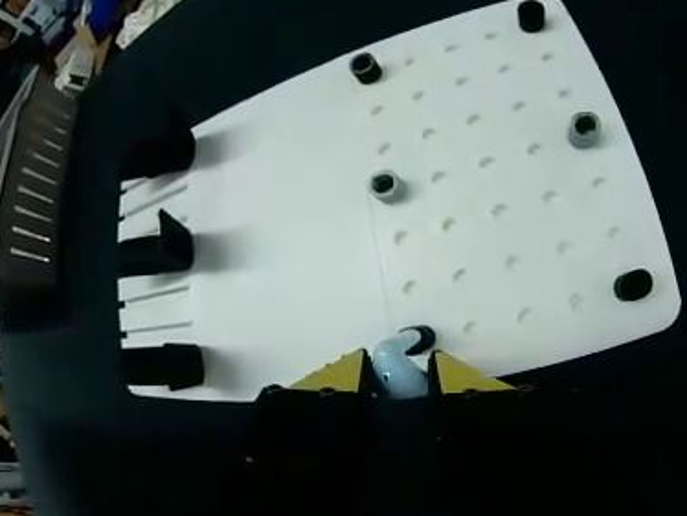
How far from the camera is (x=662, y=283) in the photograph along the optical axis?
105 mm

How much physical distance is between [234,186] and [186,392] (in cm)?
11.7

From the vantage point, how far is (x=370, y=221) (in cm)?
15.8

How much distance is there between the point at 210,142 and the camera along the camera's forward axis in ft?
0.69

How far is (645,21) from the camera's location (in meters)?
0.12

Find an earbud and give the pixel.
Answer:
[397, 370]

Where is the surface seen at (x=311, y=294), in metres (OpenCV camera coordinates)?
(-0.014, 0.016, 0.167)

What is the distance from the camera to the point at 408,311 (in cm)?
14.7

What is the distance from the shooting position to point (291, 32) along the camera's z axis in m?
0.21

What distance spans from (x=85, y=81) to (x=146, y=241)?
1.63 meters

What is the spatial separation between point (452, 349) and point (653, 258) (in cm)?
8.3

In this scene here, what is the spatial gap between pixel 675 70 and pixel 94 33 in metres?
2.12

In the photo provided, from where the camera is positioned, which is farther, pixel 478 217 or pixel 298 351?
pixel 298 351

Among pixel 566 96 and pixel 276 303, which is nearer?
pixel 566 96

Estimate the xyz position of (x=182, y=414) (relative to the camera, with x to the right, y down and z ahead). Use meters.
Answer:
(-0.098, 0.095, 0.206)

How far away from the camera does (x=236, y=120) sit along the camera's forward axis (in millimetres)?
203

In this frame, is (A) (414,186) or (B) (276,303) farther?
(B) (276,303)

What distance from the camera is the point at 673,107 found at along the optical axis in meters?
0.11
